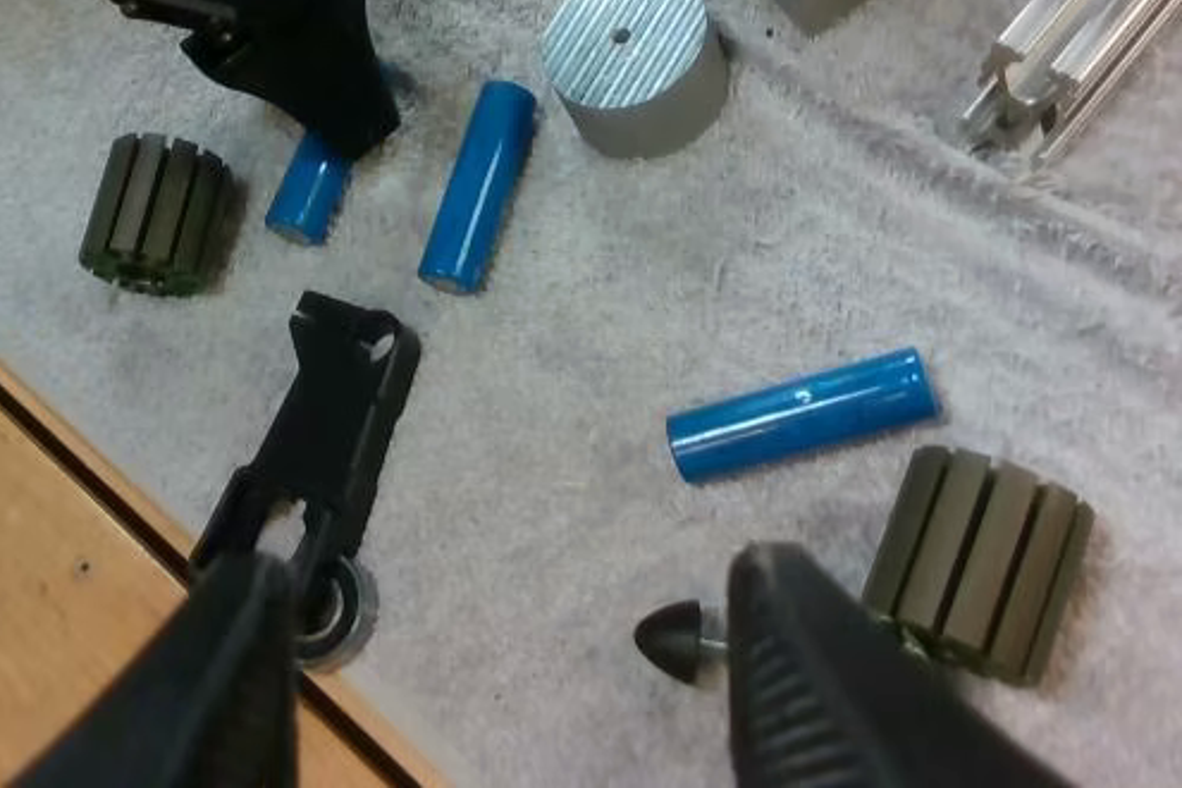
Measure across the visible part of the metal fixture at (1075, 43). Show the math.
Physical size ≈ 3.1 cm
Opposite edges: (1027, 3), (1119, 80)
Size in the image = sqrt((1119 - 1027)^2 + (80 - 3)^2) = 120 px
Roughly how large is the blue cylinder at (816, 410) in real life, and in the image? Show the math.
Physical size ≈ 6.4 cm
Opposite edges: (671, 451), (926, 380)
Size in the image = sqrt((926 - 671)^2 + (451 - 380)^2) = 265 px
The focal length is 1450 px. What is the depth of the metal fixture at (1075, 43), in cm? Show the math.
Depth = focal length * physical size / size in the image = 1450 * 3.1 / 120 = 37.5 cm
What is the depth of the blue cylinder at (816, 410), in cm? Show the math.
Depth = focal length * physical size / size in the image = 1450 * 6.4 / 265 = 35.0 cm
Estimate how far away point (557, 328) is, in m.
0.416
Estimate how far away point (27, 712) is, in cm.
42.7
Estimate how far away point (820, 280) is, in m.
0.391
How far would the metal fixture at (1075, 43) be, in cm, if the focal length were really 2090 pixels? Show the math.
Depth = focal length * physical size / size in the image = 2090 * 3.1 / 120 = 54.0 cm
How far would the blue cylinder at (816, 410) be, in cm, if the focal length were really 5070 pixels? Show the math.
Depth = focal length * physical size / size in the image = 5070 * 6.4 / 265 = 122.4 cm
